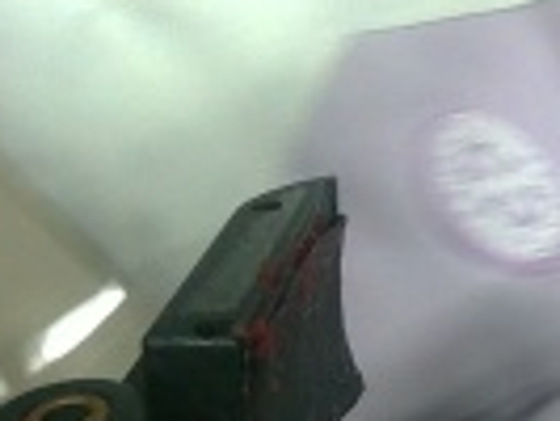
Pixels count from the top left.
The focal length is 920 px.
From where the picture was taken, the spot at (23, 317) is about 21.9 cm away.
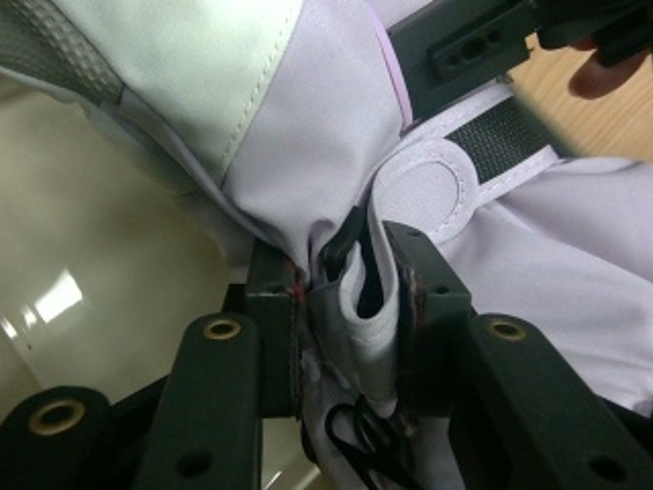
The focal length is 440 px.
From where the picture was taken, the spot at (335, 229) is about 8.8 cm away.
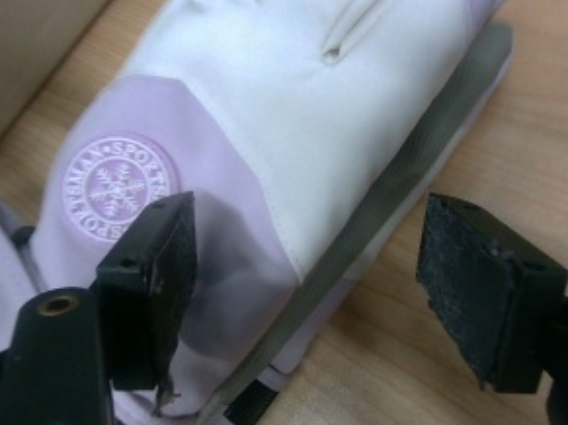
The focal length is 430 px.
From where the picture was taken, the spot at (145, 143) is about 10.7 cm away.
